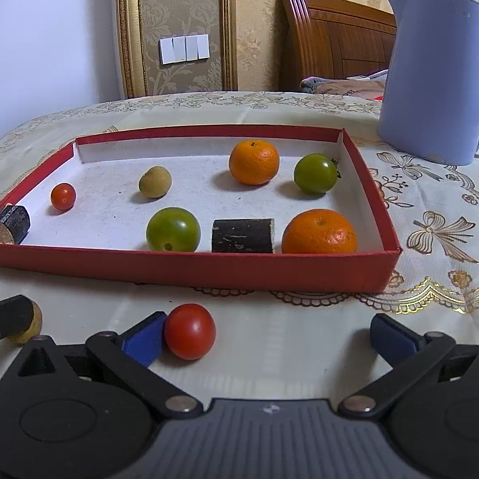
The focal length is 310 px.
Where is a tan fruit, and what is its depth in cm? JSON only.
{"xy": [155, 183], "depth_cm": 23.7}
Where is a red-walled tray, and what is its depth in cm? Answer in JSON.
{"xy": [98, 239], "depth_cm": 20.7}
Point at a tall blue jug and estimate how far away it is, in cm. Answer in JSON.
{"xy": [436, 111], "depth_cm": 30.2}
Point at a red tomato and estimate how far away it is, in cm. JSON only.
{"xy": [189, 329], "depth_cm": 12.0}
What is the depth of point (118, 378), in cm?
6.4
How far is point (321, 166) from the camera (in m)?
0.235
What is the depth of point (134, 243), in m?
0.203
